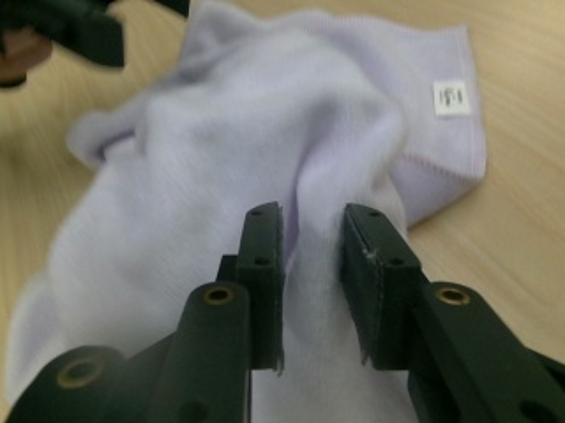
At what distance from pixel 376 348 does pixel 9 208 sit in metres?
0.302

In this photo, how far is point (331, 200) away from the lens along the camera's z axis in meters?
0.119

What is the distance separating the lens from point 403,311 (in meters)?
0.077

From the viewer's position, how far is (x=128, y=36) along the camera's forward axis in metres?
0.411

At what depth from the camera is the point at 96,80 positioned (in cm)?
37.0

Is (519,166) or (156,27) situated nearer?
(519,166)

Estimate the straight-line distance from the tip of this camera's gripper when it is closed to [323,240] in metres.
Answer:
0.005

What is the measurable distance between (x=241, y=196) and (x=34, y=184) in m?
0.221

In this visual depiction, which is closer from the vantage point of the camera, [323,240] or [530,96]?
[323,240]

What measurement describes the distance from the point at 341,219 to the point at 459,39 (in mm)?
220

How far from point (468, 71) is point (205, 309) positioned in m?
0.245

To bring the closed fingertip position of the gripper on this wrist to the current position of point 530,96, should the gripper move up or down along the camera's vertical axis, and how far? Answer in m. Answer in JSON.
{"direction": "up", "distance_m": 0.073}

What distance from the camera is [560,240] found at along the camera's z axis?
0.544ft

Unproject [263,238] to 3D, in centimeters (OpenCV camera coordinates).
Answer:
(-0.4, 0.6, 8.8)

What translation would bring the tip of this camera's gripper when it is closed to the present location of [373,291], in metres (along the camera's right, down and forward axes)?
(0.011, 0.010, -0.033)

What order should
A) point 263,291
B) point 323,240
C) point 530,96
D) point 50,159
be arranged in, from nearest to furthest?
1. point 263,291
2. point 323,240
3. point 530,96
4. point 50,159

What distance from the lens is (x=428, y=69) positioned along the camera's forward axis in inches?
9.97

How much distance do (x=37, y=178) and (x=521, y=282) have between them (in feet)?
1.066

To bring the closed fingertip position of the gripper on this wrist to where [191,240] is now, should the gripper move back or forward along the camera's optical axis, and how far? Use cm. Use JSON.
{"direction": "forward", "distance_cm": 4.7}

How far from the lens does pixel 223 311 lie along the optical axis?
0.066m

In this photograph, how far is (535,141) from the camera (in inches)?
7.90

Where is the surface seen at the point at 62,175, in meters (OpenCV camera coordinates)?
(-0.168, -0.028, 0.289)

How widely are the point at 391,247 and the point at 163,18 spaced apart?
1.395 ft

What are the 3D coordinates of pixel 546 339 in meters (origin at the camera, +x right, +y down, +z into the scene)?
(0.100, 0.049, 0.146)

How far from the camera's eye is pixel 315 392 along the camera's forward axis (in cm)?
11.3

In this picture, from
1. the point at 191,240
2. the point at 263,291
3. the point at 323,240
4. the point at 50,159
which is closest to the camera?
the point at 263,291

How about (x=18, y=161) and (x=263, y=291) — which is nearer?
(x=263, y=291)
